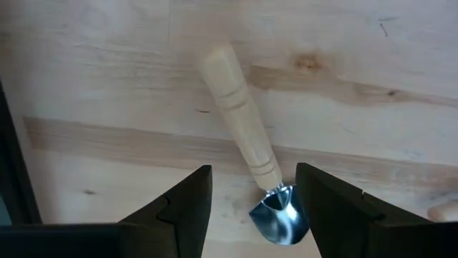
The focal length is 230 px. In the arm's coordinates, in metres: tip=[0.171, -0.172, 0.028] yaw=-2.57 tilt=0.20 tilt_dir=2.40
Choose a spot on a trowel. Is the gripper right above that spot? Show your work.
Trowel: pixel (247, 153)
Spot straight below the gripper: (246, 141)
Error right in the image ≈ 0.001 m
Error up in the image ≈ -0.009 m
Image right, in the arm's axes = (cos(yaw), sin(yaw)) = (cos(-2.57), sin(-2.57)) = (-0.841, -0.541)
Image up, in the arm's axes = (-sin(yaw), cos(yaw)) = (0.541, -0.841)
Move = error right · image right + error up · image up = 0.001 · (-0.841, -0.541) + (-0.009) · (0.541, -0.841) = (-0.006, 0.007) m
Goal = tip + move = (0.171, -0.172) + (-0.006, 0.007) = (0.165, -0.165) m
Distance to move = √((-0.006)² + 0.007²) = 0.009 m
Lined up (within 0.02 m)? 0.009 < 0.02, so yes
